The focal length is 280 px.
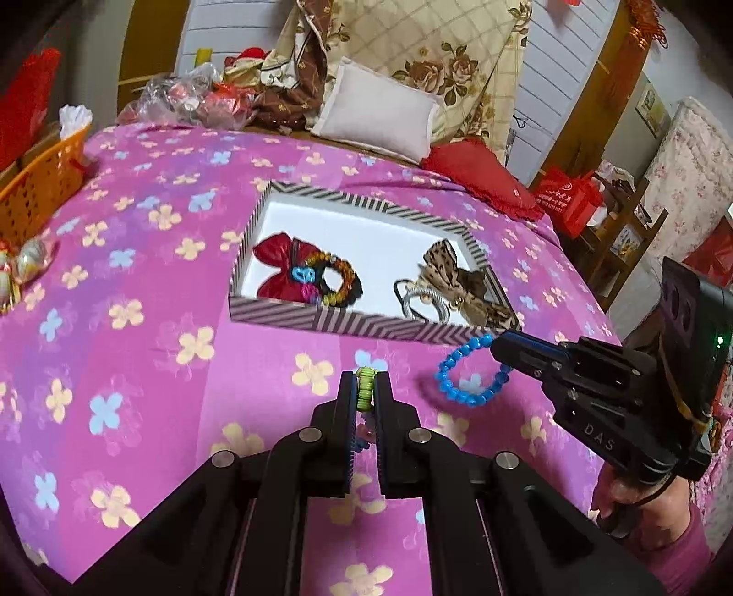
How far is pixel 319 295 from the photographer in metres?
0.271

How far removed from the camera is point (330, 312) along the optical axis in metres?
0.238

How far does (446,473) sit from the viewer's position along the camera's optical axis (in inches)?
2.43

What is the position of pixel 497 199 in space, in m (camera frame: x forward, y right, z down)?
(0.714, 0.379, -0.315)

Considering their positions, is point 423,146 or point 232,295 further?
point 423,146

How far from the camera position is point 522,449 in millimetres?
239

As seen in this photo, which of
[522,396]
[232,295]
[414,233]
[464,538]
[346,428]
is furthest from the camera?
[414,233]

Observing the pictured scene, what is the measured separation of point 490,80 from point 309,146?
2.488ft

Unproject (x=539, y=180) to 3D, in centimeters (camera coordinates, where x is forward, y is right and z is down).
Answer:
(116.0, 90.3, -66.7)

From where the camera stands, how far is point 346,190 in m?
0.467

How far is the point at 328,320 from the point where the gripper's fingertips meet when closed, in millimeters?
124

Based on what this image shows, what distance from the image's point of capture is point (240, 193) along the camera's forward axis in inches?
14.48

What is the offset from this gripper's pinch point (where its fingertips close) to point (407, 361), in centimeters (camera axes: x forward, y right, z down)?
(14.3, 4.1, 1.7)

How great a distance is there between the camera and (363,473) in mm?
188

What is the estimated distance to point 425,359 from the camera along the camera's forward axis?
0.924 feet

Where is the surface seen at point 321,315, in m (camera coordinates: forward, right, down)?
(0.240, -0.039, 0.006)

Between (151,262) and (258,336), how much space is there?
0.164m

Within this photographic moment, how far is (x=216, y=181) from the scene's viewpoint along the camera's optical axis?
383 mm

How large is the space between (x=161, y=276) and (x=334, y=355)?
8.08 inches

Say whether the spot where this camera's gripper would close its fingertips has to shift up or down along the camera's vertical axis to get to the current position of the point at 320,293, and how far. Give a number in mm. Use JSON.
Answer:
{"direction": "up", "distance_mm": 50}

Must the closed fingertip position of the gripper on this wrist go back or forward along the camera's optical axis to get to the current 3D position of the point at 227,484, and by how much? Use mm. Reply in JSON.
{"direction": "back", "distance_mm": 75}

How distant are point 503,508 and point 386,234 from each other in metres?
0.394

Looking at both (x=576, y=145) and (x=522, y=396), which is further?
(x=576, y=145)

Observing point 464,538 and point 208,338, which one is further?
point 208,338

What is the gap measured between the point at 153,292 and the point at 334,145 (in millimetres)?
730

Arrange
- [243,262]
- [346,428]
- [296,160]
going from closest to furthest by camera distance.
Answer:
[346,428] < [243,262] < [296,160]

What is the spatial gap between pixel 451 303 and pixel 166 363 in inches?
12.47
